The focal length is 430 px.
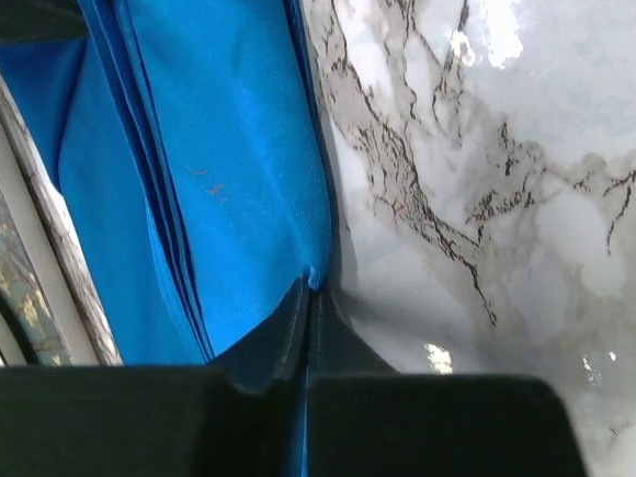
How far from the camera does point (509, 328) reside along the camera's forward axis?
117 millimetres

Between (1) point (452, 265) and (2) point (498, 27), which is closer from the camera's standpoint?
(2) point (498, 27)

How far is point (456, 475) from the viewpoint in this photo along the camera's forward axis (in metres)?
0.03

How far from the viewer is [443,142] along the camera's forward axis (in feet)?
0.37

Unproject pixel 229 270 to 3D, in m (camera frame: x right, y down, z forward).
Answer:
(-0.034, 0.012, 0.168)

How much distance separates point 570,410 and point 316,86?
117 mm

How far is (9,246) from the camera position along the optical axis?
0.997 ft

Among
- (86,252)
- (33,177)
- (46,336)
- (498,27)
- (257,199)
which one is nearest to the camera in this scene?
(498,27)

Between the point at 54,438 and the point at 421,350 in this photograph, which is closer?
the point at 54,438

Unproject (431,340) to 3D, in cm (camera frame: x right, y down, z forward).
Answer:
(3.6, 3.2, 13.3)

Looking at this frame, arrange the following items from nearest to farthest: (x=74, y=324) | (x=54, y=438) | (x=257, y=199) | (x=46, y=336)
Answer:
(x=54, y=438) < (x=257, y=199) < (x=74, y=324) < (x=46, y=336)

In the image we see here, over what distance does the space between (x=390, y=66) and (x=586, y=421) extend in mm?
109

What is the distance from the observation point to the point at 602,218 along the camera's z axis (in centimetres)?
9.6

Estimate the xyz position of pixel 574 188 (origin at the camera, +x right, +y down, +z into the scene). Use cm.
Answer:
(6.0, -1.2, 9.8)

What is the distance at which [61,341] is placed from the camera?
0.30 meters

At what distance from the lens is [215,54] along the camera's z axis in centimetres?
13.9

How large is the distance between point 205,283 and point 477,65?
130mm

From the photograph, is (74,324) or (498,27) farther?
(74,324)

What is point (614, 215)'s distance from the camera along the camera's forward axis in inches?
3.71

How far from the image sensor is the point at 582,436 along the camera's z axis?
11.4 centimetres

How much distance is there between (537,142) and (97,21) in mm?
158

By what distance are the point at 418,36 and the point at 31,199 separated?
26.4cm

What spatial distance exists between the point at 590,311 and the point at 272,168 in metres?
0.10
